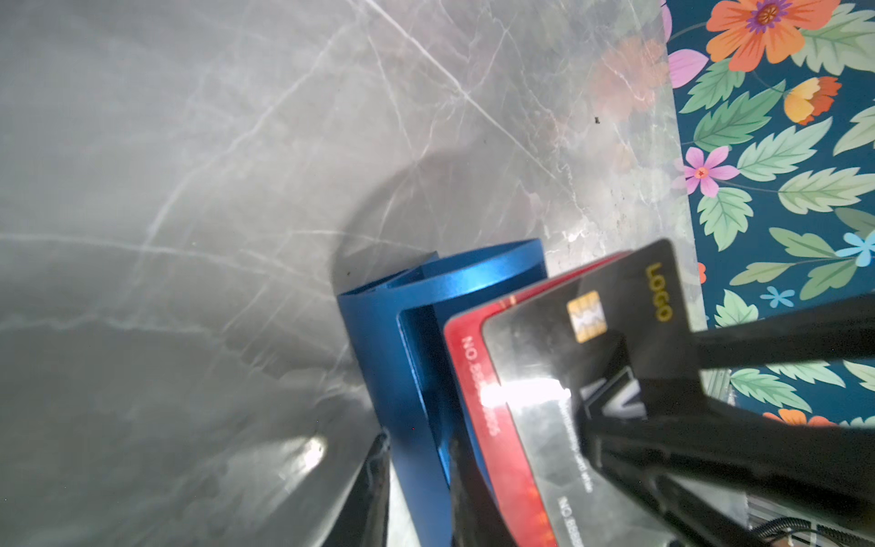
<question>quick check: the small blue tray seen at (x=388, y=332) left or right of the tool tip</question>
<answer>The small blue tray seen at (x=388, y=332)? left.</answer>
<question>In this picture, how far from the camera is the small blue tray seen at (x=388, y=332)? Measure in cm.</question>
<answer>The small blue tray seen at (x=388, y=332) sits about 8.0 centimetres away.</answer>
